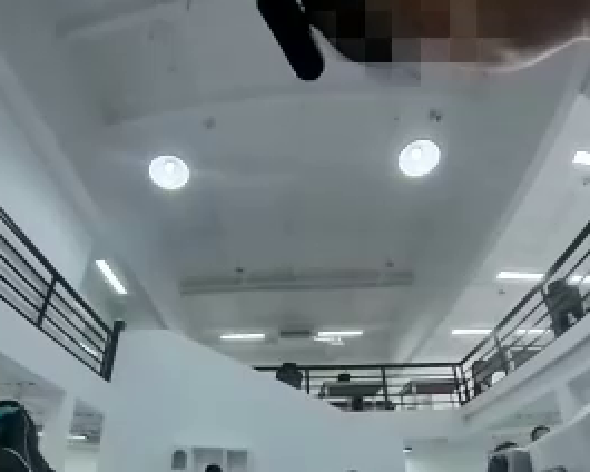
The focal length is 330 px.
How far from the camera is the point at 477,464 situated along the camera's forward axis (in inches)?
217.17

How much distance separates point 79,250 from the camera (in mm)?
4422

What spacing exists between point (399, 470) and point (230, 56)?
5639 millimetres

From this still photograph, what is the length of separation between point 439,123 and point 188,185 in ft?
12.734

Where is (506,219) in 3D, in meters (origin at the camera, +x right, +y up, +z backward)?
(3.735, 0.479, -5.920)

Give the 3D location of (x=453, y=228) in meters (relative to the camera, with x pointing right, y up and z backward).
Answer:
(2.871, 0.248, -6.260)

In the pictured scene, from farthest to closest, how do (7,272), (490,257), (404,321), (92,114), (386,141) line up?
1. (404,321)
2. (490,257)
3. (386,141)
4. (92,114)
5. (7,272)

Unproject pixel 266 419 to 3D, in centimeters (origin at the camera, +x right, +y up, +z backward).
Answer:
(-31.0, -230.7, -382.7)

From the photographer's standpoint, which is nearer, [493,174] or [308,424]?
[308,424]

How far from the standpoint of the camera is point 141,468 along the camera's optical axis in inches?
124.94

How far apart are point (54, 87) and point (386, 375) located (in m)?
7.209

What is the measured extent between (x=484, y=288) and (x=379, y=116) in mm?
4691

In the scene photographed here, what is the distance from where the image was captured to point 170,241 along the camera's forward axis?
625.8 centimetres

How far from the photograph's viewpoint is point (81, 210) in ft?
14.867

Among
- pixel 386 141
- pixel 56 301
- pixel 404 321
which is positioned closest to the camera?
pixel 56 301

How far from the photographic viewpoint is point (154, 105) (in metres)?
4.592

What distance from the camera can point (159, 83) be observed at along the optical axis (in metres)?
4.396

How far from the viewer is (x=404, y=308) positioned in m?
7.904

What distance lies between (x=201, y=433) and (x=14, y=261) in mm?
3101

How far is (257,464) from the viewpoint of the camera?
11.102ft

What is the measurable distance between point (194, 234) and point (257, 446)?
4.042 meters

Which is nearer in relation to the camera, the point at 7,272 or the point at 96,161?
the point at 7,272
